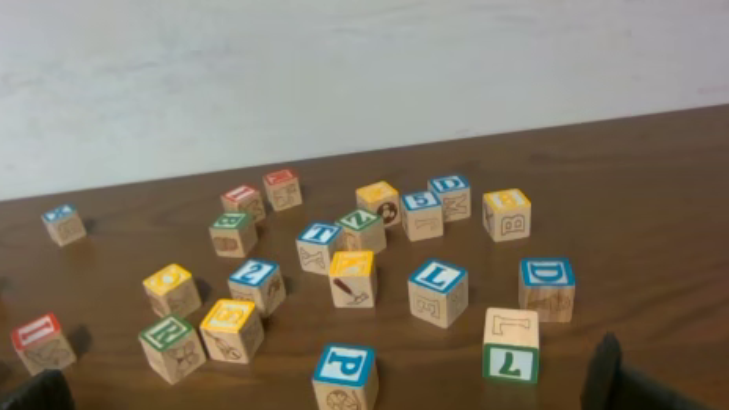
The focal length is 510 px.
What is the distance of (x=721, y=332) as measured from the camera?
0.32 m

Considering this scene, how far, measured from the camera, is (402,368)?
0.32 m

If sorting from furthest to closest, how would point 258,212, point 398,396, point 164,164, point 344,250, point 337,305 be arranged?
1. point 164,164
2. point 258,212
3. point 344,250
4. point 337,305
5. point 398,396

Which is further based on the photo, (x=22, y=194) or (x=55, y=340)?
(x=22, y=194)

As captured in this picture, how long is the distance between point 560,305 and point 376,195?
0.606 feet

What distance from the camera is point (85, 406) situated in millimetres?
315

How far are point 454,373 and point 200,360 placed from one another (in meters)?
0.17

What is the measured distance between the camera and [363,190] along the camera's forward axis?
1.526 ft

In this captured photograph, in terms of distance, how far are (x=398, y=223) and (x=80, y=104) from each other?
40.7cm

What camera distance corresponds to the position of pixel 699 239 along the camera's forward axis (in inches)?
15.84

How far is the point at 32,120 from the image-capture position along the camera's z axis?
58.9 cm

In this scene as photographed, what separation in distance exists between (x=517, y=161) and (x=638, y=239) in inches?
6.72

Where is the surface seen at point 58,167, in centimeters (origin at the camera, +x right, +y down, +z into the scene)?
(-38.7, -4.8, 61.8)

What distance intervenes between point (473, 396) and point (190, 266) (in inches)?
10.76

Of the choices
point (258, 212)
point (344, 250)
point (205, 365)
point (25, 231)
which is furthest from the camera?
point (25, 231)

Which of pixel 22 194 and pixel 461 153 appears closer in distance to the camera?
pixel 461 153

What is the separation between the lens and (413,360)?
324mm

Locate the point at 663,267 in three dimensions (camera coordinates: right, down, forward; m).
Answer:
(0.214, 0.046, 0.379)

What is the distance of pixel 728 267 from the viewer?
0.37 meters

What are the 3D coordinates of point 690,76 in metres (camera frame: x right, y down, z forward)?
(0.363, -0.143, 0.604)

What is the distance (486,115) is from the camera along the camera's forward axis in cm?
61.3

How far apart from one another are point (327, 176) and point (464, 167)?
149 mm
